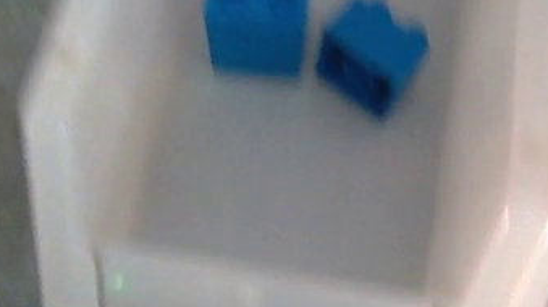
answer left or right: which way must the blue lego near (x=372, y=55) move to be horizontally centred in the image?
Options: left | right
left
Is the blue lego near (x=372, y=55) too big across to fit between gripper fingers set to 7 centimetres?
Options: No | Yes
No
